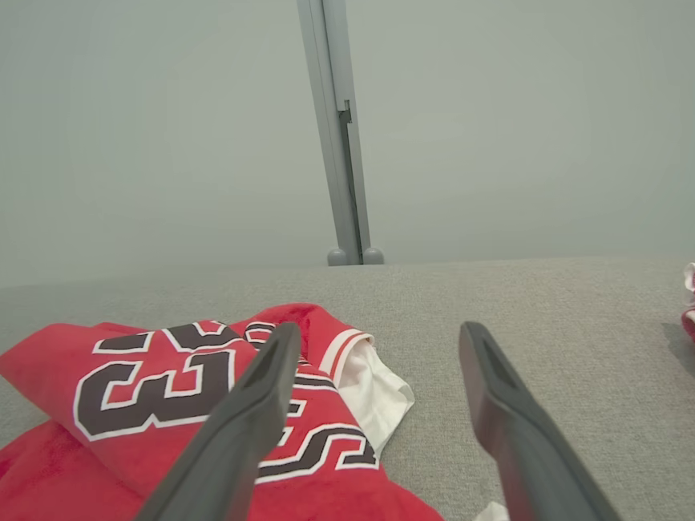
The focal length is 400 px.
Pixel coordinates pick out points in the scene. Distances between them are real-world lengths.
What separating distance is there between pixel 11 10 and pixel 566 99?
0.894 meters

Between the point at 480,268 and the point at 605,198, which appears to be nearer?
the point at 480,268

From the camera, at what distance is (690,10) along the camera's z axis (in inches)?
20.69

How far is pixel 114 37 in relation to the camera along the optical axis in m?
0.679

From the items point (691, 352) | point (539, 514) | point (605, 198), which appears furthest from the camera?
point (605, 198)

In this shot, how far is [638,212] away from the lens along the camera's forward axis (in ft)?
2.156

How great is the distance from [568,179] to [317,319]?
0.573 metres

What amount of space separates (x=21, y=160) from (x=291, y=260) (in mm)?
553

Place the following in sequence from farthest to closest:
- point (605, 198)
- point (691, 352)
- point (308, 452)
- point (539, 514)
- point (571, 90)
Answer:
point (605, 198) → point (571, 90) → point (691, 352) → point (308, 452) → point (539, 514)

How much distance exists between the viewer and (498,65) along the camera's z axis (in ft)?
1.974

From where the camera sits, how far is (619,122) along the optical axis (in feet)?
1.981

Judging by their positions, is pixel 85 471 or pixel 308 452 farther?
pixel 85 471

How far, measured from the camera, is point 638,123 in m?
0.599

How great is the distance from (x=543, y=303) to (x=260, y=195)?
0.572 m

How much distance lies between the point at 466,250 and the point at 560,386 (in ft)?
1.714

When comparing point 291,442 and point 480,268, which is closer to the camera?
point 291,442

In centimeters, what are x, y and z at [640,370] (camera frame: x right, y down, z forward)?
(19.6, 7.3, 24.5)

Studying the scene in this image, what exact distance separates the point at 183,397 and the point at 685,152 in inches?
30.70

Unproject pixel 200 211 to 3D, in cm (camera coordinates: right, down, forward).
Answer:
(-28.5, -9.4, 80.2)

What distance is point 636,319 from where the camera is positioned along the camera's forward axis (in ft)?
0.970

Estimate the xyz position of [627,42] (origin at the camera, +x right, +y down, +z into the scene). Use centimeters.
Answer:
(39.7, -31.1, 55.6)

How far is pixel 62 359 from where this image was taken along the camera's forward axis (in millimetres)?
212

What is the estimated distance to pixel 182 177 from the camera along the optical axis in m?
0.775
